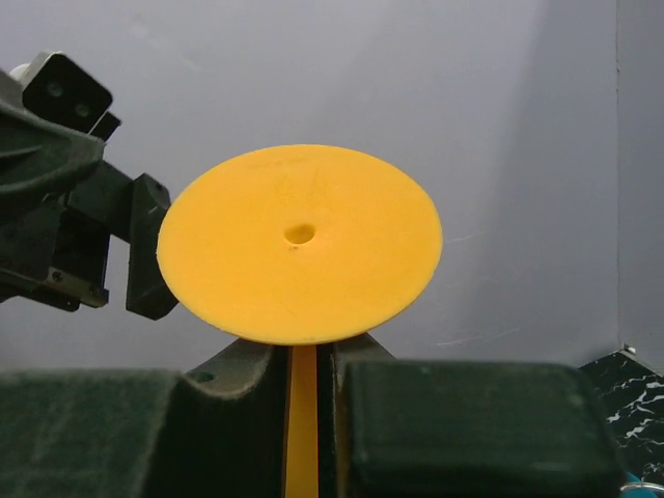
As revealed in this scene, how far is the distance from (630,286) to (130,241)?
83.3 centimetres

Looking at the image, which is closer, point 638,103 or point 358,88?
point 358,88

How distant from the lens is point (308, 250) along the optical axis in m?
0.105

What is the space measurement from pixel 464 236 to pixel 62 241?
1.863ft

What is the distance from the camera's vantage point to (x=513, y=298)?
71.8 cm

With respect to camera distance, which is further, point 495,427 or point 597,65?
point 597,65

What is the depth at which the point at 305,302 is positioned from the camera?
95mm

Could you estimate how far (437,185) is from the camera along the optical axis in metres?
0.622

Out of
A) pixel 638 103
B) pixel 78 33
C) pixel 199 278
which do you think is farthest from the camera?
pixel 638 103

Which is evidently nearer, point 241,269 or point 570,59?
point 241,269

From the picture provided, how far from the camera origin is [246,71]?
1.711ft

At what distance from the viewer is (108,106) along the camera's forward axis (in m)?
0.273

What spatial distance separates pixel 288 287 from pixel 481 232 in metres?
0.622

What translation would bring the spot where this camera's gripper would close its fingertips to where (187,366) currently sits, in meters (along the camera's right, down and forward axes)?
(-0.219, 0.161, 0.486)

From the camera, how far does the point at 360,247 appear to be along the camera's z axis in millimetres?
105

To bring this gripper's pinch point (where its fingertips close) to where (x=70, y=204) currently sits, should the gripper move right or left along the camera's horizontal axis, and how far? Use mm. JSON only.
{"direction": "left", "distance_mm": 132}

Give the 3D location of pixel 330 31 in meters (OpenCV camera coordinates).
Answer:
(-0.003, -0.287, 0.527)

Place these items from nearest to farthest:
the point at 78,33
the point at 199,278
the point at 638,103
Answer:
the point at 199,278 → the point at 78,33 → the point at 638,103

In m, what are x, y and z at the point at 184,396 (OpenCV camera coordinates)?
(-0.013, 0.013, 0.035)

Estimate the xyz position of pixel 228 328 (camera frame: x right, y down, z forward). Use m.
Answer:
(-0.023, 0.017, 0.090)

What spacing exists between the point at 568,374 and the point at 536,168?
0.702 m

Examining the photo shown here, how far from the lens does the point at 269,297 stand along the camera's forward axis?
9.6cm

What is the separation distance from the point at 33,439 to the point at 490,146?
670 mm

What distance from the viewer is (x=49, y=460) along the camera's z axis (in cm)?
2.9

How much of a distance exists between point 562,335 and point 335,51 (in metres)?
0.652

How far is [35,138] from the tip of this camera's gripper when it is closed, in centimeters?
12.8

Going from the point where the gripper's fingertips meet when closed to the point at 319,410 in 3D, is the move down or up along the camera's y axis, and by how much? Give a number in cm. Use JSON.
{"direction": "down", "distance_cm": 2.2}
